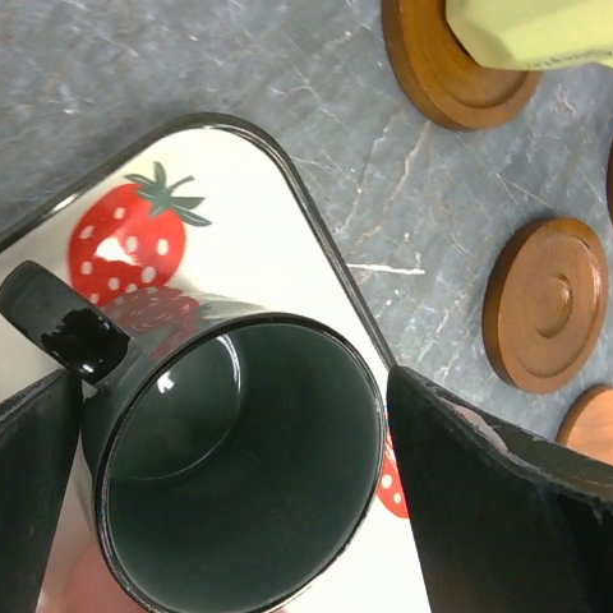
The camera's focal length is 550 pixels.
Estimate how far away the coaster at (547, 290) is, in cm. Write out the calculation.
Real size ≈ 10.5 cm
Edges: (531, 391), (558, 219)
Size in pixels = √((558 − 531)² + (391 − 219)²) = 174 px
Distance = focal length × real size ÷ size in pixels = 550 × 10.5 ÷ 174 = 33.2 cm
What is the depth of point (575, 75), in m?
0.329
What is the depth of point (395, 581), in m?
0.318
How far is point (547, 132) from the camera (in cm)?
32.5
